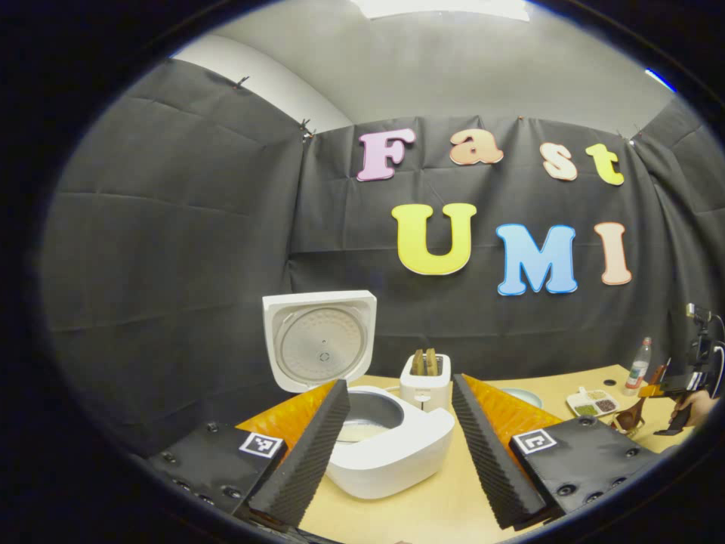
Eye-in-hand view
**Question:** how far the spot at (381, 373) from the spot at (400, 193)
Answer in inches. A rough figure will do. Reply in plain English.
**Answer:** Between the spot at (381, 373) and the spot at (400, 193), the distance is 37 in.

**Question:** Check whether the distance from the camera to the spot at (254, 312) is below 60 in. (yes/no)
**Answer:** yes

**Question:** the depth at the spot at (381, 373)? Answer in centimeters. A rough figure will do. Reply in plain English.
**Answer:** Seen from the camera, the spot at (381, 373) lies at a depth of 100 cm.

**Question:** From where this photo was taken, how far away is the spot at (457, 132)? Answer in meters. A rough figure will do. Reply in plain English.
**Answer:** Looking through the camera, the spot at (457, 132) is about 0.95 m away.

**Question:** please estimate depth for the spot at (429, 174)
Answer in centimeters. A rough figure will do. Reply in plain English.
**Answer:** In this image, the depth of the spot at (429, 174) is roughly 100 cm.

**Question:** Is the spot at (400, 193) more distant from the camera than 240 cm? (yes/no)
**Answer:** no

